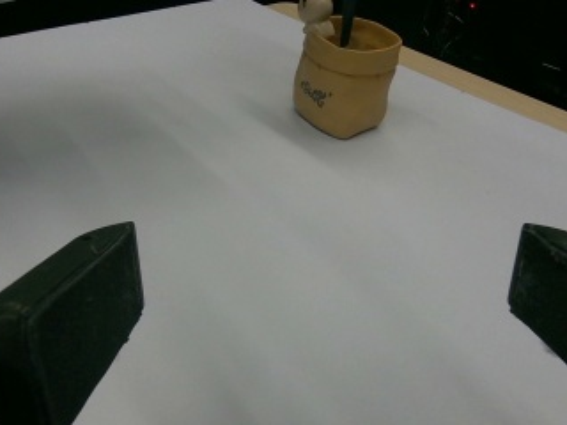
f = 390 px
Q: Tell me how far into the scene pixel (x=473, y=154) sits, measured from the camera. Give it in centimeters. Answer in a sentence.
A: The camera sees pixel (x=473, y=154) at a depth of 31.8 centimeters.
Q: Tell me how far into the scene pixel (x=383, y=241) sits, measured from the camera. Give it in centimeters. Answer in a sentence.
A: The camera sees pixel (x=383, y=241) at a depth of 24.5 centimeters.
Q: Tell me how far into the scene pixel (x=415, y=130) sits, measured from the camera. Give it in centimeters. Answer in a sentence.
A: The camera sees pixel (x=415, y=130) at a depth of 34.2 centimeters.
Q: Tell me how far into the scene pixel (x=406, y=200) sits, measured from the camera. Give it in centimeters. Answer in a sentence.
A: The camera sees pixel (x=406, y=200) at a depth of 27.4 centimeters.
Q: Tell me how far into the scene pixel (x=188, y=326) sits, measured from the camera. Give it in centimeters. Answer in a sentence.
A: The camera sees pixel (x=188, y=326) at a depth of 19.8 centimeters.
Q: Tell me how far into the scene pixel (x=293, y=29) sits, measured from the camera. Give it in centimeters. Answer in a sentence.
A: The camera sees pixel (x=293, y=29) at a depth of 51.6 centimeters.
